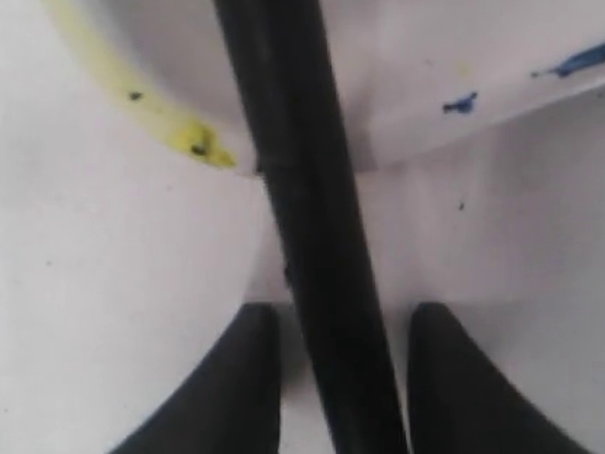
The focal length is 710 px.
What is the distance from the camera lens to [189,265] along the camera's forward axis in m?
0.118

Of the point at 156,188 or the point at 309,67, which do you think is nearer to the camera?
the point at 309,67

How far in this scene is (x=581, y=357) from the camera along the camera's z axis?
0.410 feet

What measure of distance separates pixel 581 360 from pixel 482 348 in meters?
0.040

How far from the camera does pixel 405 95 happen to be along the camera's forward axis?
0.094 metres

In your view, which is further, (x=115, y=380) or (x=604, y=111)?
(x=115, y=380)

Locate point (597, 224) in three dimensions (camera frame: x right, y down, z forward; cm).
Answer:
(4.7, 0.0, 11.4)

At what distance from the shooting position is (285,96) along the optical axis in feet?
0.294

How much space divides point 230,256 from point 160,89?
0.112ft

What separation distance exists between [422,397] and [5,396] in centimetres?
7.2

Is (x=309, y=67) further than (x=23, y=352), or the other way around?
(x=23, y=352)

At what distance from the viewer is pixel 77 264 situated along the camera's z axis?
0.388 ft

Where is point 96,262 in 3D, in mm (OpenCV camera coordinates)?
(-33, 6, 118)

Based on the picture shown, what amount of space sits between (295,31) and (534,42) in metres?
0.031

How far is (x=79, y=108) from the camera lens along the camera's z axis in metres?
0.106

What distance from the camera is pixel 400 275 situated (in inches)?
4.66

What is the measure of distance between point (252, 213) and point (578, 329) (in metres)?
0.059

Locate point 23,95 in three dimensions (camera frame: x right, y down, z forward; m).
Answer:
(-0.040, -0.019, 0.106)

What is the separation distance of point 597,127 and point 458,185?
0.88 inches

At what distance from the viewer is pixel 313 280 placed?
0.102 m

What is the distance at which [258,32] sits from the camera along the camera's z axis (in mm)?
86
